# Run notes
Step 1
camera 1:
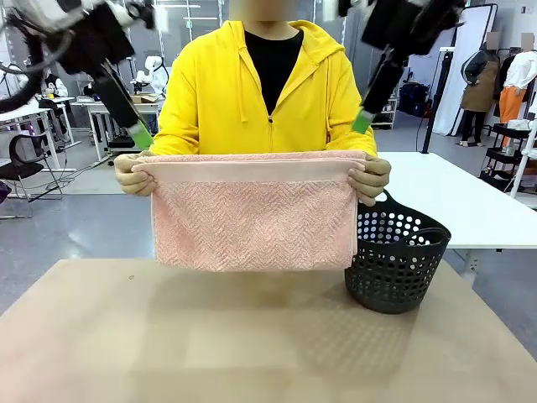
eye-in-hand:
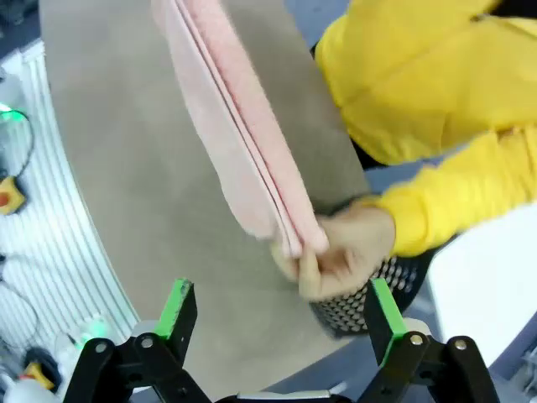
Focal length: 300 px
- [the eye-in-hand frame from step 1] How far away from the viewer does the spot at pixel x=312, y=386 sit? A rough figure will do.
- 1608 mm
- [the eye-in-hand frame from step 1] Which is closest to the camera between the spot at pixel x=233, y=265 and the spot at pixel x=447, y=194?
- the spot at pixel x=447, y=194
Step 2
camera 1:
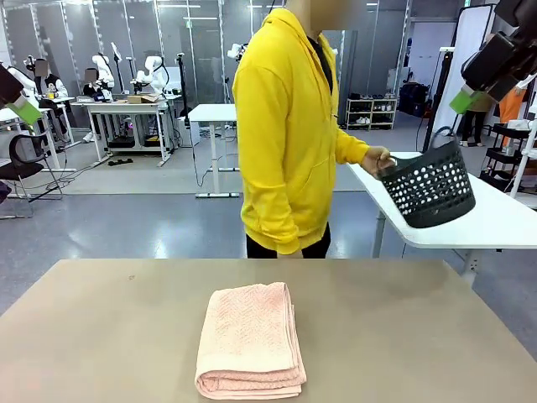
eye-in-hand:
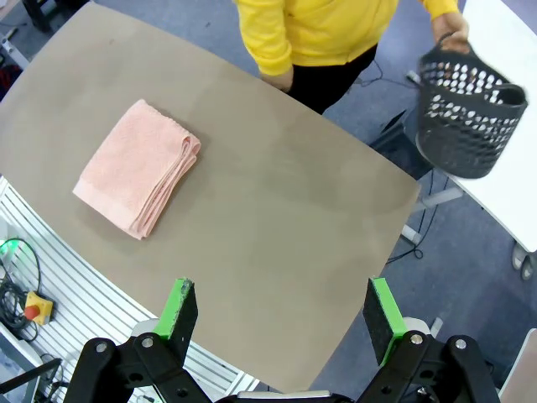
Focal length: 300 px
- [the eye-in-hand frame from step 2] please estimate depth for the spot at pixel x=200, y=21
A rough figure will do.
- 1733 mm
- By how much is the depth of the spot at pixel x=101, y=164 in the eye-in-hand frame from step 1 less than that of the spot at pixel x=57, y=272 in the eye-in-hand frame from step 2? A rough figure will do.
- 158 mm
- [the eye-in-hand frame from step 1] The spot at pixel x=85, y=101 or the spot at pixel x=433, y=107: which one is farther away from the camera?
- the spot at pixel x=85, y=101
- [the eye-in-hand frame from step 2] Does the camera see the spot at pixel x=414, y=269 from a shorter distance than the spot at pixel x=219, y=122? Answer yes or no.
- no
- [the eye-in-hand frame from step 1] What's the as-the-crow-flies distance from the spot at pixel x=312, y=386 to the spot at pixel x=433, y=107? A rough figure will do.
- 1708 mm
